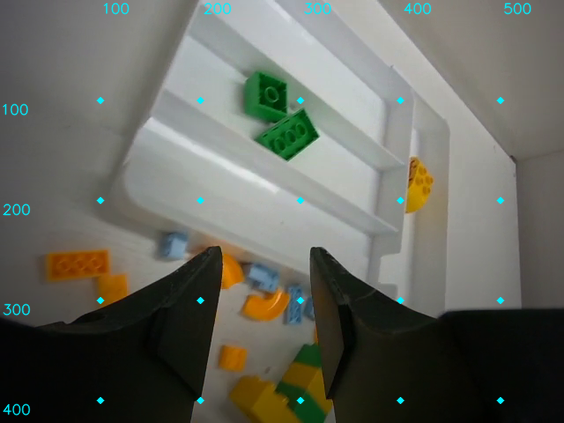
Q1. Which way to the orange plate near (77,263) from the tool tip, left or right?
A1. Left.

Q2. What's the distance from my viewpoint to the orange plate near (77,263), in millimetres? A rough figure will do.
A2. 196 mm.

